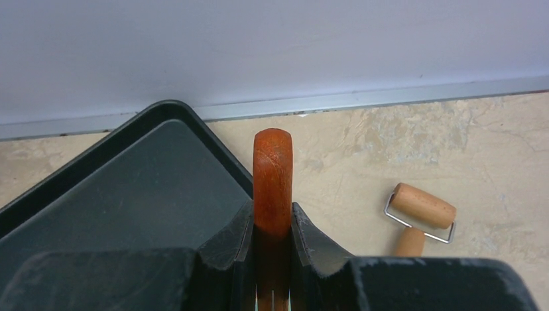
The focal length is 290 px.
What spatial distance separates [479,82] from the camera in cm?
38.5

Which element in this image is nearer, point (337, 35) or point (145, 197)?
point (337, 35)

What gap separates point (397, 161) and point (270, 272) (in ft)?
0.903

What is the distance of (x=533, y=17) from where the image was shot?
0.969 ft

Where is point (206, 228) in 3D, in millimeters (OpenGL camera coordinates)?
(-75, -81, -317)

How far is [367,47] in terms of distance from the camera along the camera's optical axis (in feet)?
1.046

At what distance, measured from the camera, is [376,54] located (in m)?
0.329

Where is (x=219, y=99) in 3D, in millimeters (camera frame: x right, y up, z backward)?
(-73, 74, -384)

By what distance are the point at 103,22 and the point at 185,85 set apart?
0.359 feet

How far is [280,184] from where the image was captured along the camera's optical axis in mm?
101

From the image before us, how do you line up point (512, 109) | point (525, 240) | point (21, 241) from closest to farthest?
point (525, 240)
point (21, 241)
point (512, 109)

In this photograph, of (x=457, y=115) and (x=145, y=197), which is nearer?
(x=145, y=197)

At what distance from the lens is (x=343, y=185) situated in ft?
1.080

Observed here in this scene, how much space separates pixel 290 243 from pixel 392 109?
310mm

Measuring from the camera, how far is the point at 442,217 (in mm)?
284

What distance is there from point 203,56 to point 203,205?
0.537ft

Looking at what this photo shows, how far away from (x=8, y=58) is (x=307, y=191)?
0.340 meters

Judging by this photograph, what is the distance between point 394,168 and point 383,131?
0.158 feet

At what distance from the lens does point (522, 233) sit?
299 mm

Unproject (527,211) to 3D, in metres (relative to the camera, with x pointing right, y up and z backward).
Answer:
(0.278, -0.061, -0.308)

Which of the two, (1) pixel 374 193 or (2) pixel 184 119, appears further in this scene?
(2) pixel 184 119

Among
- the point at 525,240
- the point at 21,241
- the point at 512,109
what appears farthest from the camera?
the point at 512,109

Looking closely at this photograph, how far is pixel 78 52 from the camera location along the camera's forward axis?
0.956 ft
